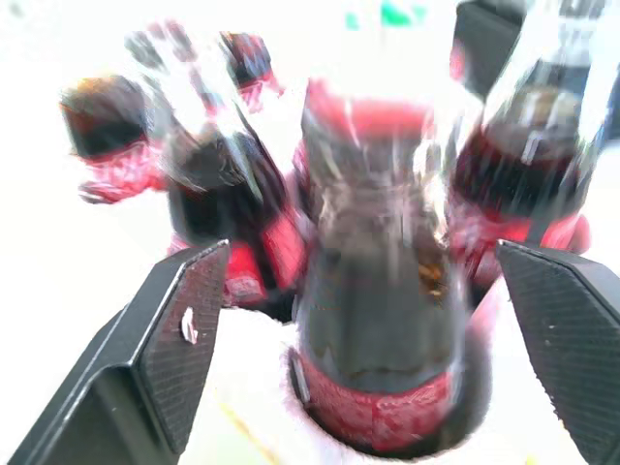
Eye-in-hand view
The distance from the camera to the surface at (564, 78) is 132 mm.
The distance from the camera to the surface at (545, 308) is 81 mm.
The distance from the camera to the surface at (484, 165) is 149 mm.
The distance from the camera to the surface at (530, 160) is 142 mm.
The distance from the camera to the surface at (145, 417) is 62 mm.
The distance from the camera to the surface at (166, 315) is 65 mm.
